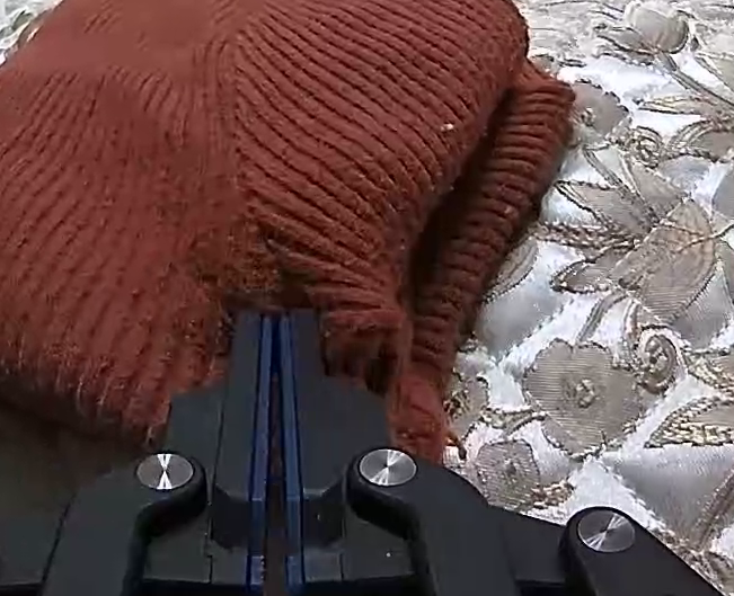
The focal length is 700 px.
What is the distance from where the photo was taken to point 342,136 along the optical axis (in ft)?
0.46

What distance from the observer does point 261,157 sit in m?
0.14

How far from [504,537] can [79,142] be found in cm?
13.6

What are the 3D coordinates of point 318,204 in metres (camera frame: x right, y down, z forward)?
(-0.009, -0.018, 0.130)

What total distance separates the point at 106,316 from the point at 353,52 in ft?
0.27

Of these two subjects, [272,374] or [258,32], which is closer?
[272,374]

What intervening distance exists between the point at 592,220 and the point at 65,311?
0.12m

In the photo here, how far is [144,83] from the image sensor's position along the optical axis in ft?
0.55

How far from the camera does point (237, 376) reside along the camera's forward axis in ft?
0.33

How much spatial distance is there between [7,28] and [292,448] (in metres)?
0.33

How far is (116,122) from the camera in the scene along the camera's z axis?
0.16m

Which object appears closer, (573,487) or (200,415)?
(200,415)

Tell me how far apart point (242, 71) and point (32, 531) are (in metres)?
0.12

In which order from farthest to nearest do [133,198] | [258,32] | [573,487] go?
[258,32], [133,198], [573,487]

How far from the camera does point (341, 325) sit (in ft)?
0.40

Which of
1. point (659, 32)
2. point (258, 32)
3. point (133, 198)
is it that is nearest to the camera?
point (133, 198)

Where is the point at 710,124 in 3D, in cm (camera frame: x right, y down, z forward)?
(9.1, -4.0, 16.2)

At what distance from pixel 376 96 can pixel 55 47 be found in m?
0.13

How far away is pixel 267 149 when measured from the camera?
0.14 metres

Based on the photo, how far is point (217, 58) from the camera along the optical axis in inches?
6.45

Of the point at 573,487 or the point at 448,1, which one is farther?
the point at 448,1

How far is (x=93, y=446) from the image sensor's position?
0.15 m

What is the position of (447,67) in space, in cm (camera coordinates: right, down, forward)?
(1.9, -5.1, 14.9)
